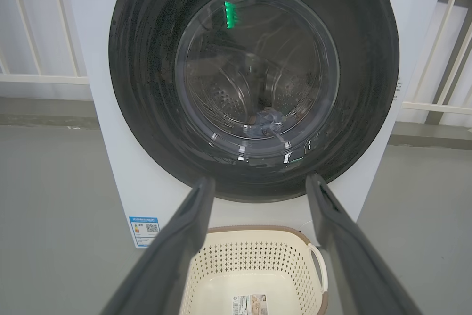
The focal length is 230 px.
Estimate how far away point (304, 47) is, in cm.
38.9
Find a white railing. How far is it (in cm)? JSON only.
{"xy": [61, 81], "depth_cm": 111.6}
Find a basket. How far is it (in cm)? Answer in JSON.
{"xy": [254, 279], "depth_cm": 54.9}
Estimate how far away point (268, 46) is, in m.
0.397
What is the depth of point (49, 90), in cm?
118.6
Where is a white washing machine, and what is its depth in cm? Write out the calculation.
Location: (251, 68)
Opposite edges: (97, 112), (397, 112)
Size in pixels = 397 - 97 = 300 px
True size ~ 55.1 cm
Depth = focal length * true size / size in pixels = 230 * 55.1 / 300 = 42.2 cm
